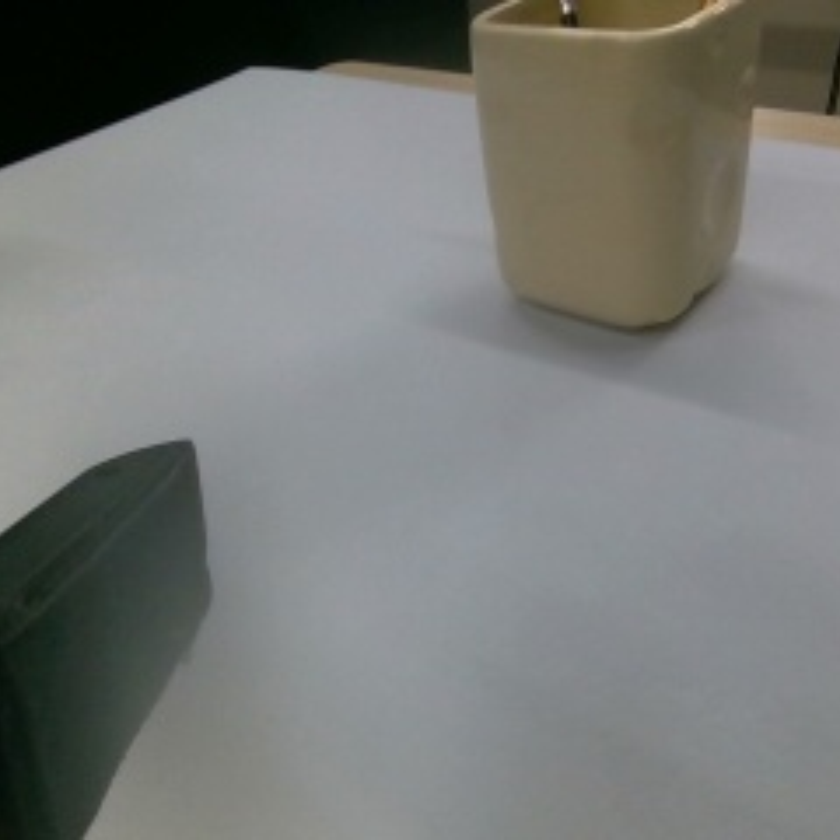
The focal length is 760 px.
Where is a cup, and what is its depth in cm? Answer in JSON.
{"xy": [617, 96], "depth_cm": 23.4}
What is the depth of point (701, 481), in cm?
23.4
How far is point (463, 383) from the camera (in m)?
0.286
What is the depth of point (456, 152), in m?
0.463
